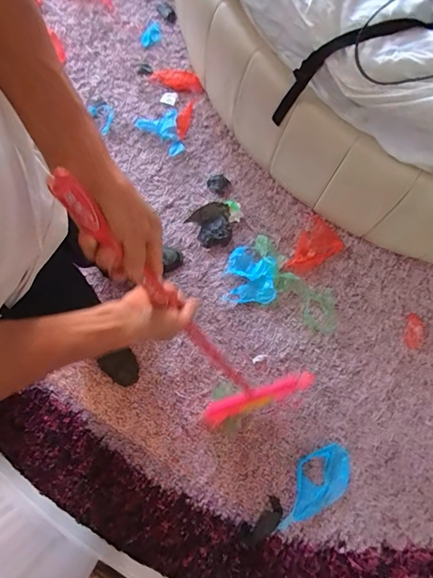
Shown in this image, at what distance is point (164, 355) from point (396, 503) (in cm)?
80.6

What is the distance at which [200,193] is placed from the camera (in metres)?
1.323

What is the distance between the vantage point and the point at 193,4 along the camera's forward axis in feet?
4.201

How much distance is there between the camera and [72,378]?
45.40 inches

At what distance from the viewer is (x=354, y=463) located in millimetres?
1127

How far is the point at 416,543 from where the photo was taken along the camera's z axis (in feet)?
3.506

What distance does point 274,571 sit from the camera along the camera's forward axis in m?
1.034

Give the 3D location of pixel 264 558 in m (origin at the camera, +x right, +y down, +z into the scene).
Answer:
(0.134, 0.750, 1.042)

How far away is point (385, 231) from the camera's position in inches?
46.64

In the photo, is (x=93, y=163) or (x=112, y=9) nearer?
(x=93, y=163)

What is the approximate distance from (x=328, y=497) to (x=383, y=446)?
22.7 centimetres

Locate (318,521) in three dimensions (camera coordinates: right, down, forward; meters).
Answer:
(0.292, 0.667, 1.078)

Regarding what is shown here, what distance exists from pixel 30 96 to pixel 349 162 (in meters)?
0.875

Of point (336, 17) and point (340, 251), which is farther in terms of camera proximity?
point (340, 251)

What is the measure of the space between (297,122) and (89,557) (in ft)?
4.031

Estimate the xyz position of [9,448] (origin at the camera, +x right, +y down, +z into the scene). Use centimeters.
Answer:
(-59.0, 45.3, 107.2)

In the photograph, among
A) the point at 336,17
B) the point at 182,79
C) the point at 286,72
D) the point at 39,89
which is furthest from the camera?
the point at 182,79

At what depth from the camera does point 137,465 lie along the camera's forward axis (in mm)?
1097

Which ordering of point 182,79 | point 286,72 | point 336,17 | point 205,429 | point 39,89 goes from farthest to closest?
point 182,79, point 205,429, point 286,72, point 336,17, point 39,89

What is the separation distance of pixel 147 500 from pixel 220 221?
0.877 metres

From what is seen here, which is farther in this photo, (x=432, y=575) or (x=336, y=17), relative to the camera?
(x=432, y=575)

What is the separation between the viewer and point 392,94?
877mm

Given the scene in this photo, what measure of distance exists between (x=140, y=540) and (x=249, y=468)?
358 mm
